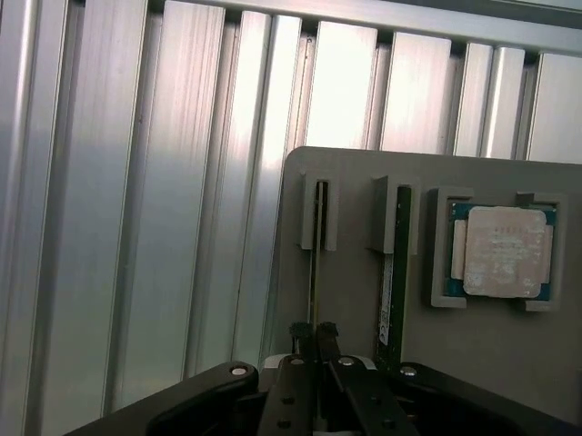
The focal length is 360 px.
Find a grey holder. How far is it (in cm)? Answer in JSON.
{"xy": [355, 301], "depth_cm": 18.1}
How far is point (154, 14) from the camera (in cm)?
18.7
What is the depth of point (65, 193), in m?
0.18
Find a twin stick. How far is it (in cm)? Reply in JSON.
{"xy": [392, 272], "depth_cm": 16.7}
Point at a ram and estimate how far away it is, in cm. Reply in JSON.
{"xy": [314, 263], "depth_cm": 16.9}
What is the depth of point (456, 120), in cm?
19.0
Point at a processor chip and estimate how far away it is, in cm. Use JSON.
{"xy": [504, 250], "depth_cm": 17.0}
